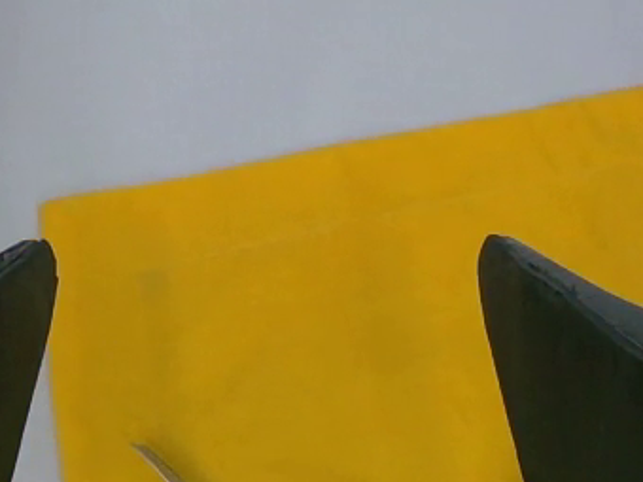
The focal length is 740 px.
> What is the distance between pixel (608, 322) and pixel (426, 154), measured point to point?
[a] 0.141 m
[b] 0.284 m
[b] 0.284 m
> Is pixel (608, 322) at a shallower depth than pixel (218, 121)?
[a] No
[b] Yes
[b] Yes
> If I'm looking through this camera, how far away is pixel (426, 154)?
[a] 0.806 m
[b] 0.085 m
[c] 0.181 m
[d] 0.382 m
[d] 0.382 m
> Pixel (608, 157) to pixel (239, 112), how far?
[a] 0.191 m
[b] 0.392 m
[a] 0.191 m
